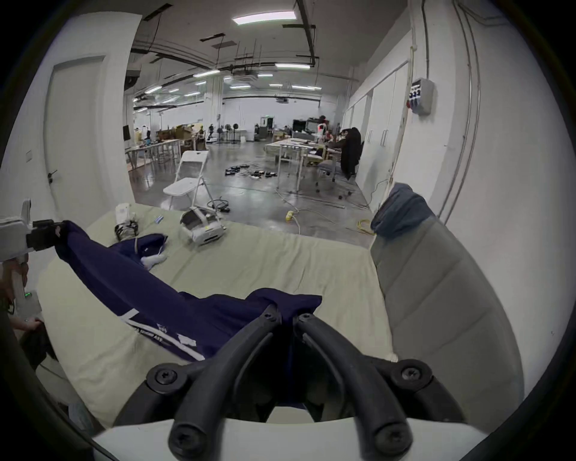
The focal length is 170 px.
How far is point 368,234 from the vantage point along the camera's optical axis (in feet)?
6.170

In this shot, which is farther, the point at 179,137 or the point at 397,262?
the point at 179,137

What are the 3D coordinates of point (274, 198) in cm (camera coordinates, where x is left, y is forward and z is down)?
(19.0, 242.4, -46.8)

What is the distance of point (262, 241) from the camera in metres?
0.822

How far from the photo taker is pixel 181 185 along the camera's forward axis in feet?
4.960

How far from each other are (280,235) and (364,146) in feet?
11.451

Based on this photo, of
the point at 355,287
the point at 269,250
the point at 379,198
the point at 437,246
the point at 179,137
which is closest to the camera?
the point at 437,246

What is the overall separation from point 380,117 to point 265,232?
9.903 feet

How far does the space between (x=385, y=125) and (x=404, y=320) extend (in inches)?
111.34

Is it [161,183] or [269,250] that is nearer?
[269,250]

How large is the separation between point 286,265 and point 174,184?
1.625 metres

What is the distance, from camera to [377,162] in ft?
7.839

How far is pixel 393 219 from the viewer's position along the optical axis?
539mm

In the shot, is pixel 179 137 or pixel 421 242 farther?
pixel 179 137

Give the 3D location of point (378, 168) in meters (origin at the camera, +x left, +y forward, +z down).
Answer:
(-1.425, 2.338, -0.990)

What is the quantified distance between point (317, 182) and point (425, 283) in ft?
9.964

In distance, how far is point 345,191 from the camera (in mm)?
3025

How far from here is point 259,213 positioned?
6.684 feet

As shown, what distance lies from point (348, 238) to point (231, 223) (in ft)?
4.293

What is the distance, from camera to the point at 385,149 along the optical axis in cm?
209.3

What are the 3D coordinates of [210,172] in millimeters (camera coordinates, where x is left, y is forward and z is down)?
(1689, 3329, -1287)

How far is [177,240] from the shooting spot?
2.418ft

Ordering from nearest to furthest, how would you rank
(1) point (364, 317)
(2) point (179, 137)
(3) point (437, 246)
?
(3) point (437, 246) → (1) point (364, 317) → (2) point (179, 137)
